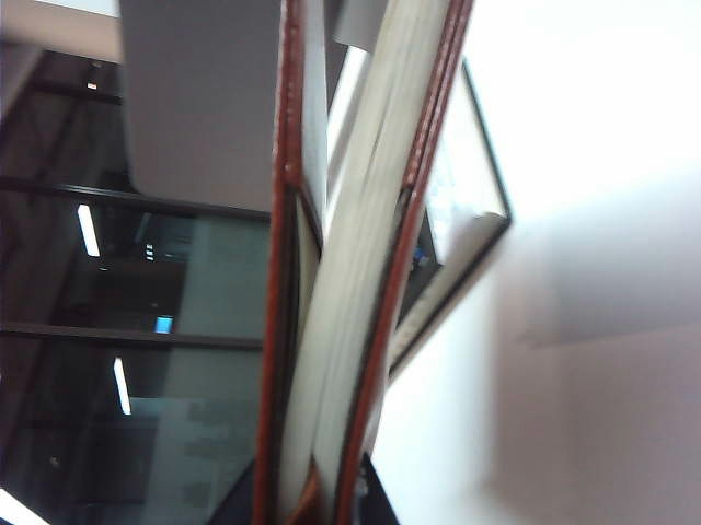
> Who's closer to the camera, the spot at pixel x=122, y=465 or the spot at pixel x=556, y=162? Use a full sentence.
Of the two, the spot at pixel x=122, y=465 and the spot at pixel x=556, y=162, the one nearest the camera is the spot at pixel x=556, y=162.
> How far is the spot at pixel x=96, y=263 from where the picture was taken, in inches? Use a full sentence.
Seen from the camera, the spot at pixel x=96, y=263 lies at a depth of 133.6 in.
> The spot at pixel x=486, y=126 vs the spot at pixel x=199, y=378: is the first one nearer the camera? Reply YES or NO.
YES
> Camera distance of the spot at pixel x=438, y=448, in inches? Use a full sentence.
The picture puts the spot at pixel x=438, y=448 at a depth of 13.7 in.
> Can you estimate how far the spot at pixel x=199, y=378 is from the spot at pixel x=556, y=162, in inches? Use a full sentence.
The spot at pixel x=199, y=378 lies at a distance from the spot at pixel x=556, y=162 of about 122.8 in.
